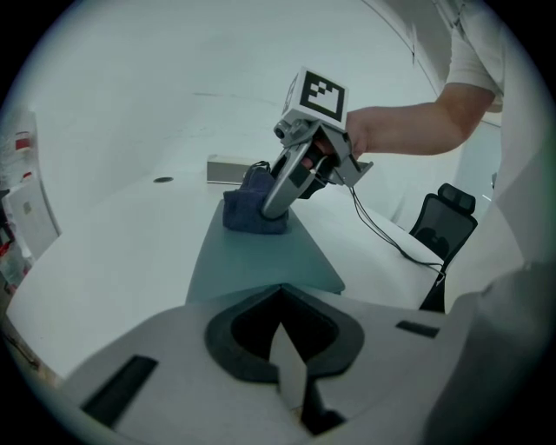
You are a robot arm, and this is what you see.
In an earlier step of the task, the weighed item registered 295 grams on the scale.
Input: What is the distance between the point near (261, 257) and the surface at (288, 297), measured point to point (cm)?
Output: 6.1
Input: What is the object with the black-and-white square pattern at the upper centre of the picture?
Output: It is a white cube bearing a printed marker, mounted on a hand-held gripper.
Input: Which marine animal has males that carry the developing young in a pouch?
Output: The seahorse
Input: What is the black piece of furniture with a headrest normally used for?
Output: Sitting on
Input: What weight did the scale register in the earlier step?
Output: The scale registered 295 grams.
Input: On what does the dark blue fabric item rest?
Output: A flat teal mat or board
Input: Is the gap between the camera and the surface at (218, 279) smaller than 5.2 cm? (yes/no)
Output: No
